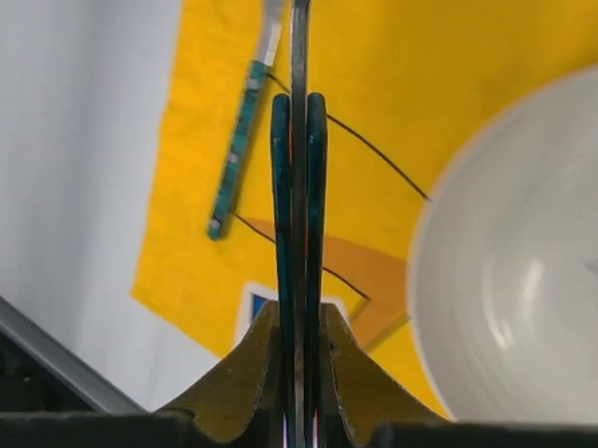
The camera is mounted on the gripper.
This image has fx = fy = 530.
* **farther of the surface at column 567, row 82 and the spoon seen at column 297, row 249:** The surface at column 567, row 82.
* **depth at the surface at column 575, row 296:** 0.230 metres.
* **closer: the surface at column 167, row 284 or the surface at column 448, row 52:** The surface at column 448, row 52.
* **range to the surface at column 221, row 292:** 0.352 metres.
